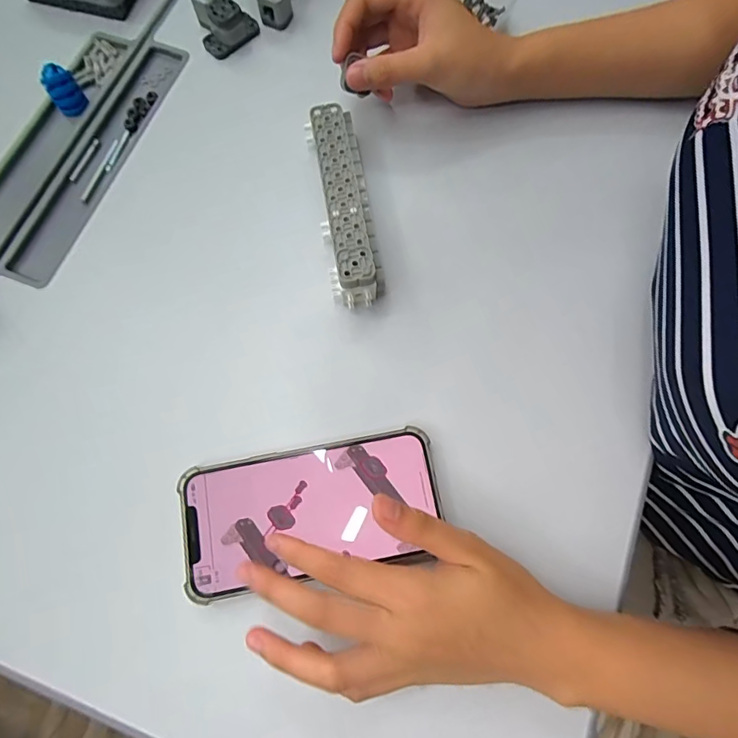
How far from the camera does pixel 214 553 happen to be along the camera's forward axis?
274 mm

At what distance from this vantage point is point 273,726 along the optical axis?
0.256 metres

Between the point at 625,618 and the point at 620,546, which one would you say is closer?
the point at 625,618

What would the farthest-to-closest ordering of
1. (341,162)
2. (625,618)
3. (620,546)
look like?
(341,162) → (620,546) → (625,618)

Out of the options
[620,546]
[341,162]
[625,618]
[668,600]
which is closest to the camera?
[625,618]

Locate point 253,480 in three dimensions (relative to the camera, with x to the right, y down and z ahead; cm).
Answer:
(-7.4, 7.2, 28.5)

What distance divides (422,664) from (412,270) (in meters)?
0.250

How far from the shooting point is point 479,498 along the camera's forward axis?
0.976ft

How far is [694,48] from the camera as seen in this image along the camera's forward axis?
0.340 meters

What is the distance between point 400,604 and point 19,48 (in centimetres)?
59.5

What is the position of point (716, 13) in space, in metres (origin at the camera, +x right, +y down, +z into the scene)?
(0.260, -0.266, 0.333)

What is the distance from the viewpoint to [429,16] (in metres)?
0.309

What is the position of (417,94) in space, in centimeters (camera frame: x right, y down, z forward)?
(4.0, -22.9, 37.2)

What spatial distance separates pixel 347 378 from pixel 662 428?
0.205 meters

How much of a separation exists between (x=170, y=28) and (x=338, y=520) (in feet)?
1.451

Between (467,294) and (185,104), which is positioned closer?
(467,294)

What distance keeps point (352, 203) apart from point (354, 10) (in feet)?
0.427

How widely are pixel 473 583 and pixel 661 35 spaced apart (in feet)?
1.371

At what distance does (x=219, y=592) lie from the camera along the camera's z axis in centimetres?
26.8

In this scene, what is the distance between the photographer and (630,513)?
28.7 centimetres

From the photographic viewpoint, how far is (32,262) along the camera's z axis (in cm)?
33.9

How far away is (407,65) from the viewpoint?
0.316 metres
